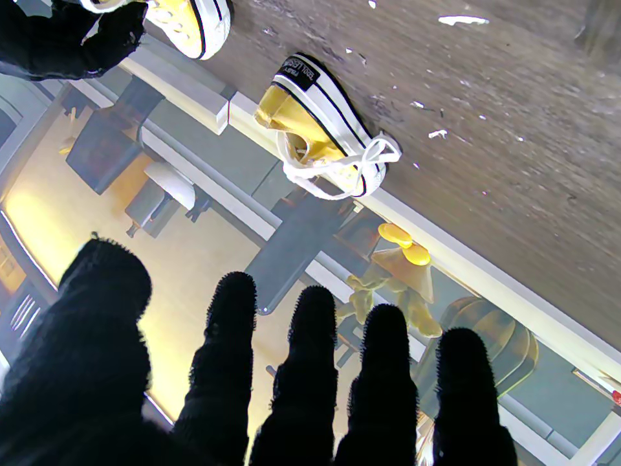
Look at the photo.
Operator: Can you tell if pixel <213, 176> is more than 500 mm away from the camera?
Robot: Yes
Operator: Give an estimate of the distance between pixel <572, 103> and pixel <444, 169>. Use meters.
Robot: It comes to 0.182 m.
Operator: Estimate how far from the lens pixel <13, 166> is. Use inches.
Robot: Depth: 31.6 in.
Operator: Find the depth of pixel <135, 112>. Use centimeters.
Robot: Pixel <135, 112> sits about 74.0 cm away.
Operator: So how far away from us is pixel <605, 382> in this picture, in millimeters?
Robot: Depth: 517 mm.
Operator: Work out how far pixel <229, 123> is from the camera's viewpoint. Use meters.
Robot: About 0.687 m.
